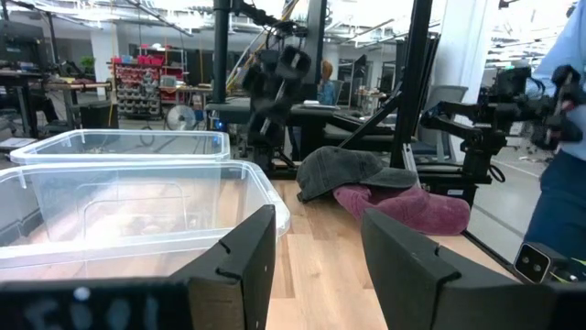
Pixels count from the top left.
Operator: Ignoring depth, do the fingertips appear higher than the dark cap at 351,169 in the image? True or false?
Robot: False
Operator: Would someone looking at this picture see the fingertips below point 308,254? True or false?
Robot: False
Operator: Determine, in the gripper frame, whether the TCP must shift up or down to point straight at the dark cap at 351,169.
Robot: Down
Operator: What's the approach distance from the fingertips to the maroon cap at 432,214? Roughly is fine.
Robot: Approx. 0.33 meters
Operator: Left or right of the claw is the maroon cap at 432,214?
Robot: Right
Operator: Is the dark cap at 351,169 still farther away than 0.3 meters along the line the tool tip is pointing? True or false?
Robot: True
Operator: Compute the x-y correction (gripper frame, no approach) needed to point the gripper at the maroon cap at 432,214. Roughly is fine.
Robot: Right by 0.21 meters, down by 0.18 meters
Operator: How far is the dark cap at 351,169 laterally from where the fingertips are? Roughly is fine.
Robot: Right by 0.09 meters
